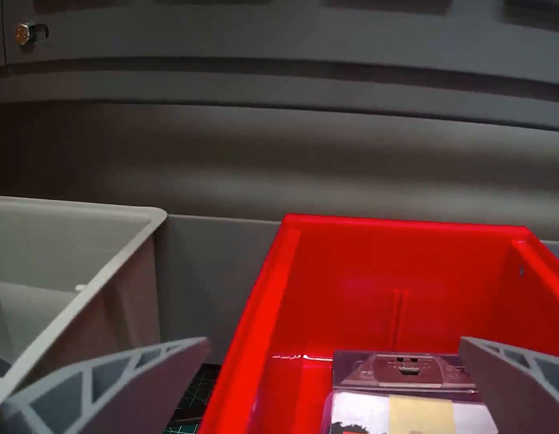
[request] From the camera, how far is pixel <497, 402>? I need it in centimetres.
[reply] Approximately 8.1 cm.
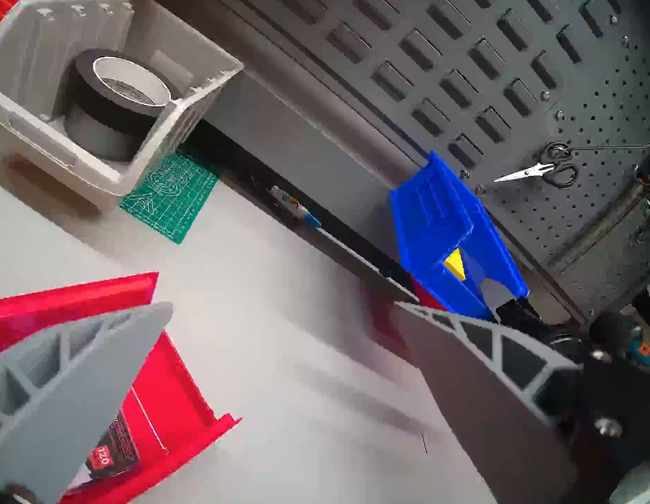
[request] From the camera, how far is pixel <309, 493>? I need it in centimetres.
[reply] Approximately 27.0 cm.
